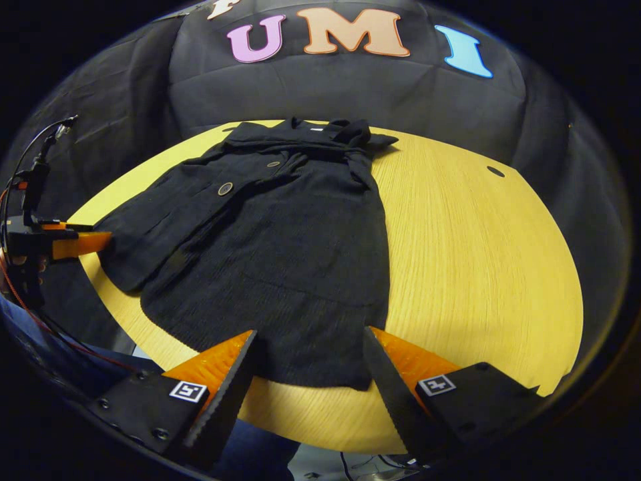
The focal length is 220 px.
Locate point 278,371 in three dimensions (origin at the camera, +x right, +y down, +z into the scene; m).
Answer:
(-0.026, 0.096, 0.118)

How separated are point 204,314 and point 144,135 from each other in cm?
113.3

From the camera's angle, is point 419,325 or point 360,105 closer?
point 419,325

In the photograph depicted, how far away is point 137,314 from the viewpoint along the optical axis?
0.454 feet

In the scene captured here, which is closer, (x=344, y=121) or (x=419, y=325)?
(x=419, y=325)

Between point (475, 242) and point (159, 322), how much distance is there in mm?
346

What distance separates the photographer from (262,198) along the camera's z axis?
0.857 ft

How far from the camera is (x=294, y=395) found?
0.11 meters

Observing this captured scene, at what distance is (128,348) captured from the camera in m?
0.65

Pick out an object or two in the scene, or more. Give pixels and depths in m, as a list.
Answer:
- sleeve (167, 220): 0.229 m

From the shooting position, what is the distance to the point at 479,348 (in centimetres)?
12.6

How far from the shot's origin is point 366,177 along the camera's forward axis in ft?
0.95

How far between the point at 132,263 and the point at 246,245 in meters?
0.14

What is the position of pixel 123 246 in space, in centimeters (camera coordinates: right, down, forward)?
(-24.6, 0.0, 19.4)

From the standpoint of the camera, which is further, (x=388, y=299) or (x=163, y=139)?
(x=163, y=139)

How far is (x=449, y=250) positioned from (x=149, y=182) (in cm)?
54.2

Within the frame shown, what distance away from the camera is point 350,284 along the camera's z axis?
0.17m

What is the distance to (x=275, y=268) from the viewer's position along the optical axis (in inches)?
7.24
